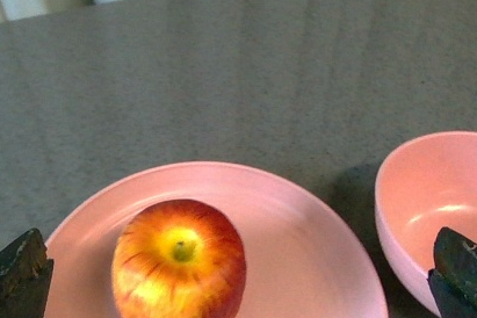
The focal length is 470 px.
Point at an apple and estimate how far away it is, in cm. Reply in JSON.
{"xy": [180, 258], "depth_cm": 22.1}
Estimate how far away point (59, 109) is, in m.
0.422
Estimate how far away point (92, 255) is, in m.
0.287
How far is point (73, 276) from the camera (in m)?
0.274
